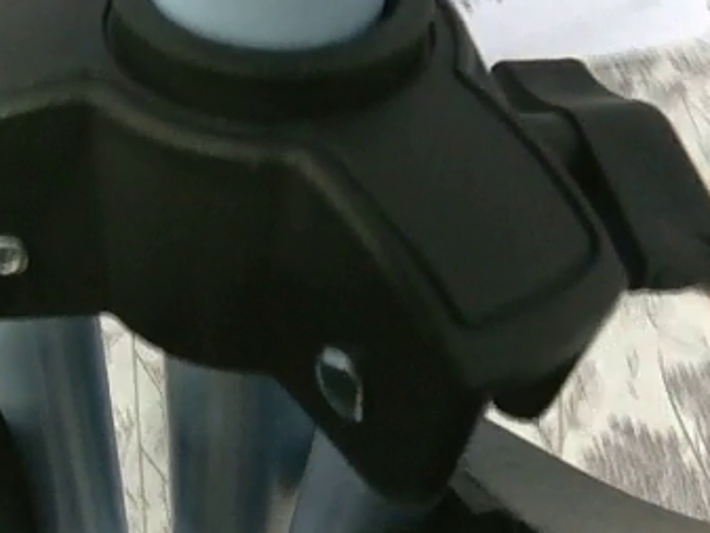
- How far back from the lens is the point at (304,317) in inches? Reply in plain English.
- 3 in.
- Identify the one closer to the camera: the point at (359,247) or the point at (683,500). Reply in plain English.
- Closer: the point at (359,247)
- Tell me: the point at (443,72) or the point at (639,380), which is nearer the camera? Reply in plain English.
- I'd say the point at (443,72).
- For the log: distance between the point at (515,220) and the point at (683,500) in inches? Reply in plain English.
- 13 in
